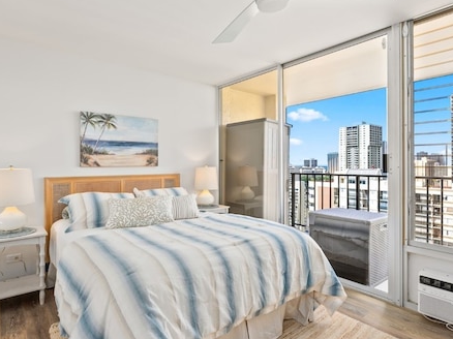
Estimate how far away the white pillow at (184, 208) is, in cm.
317.6
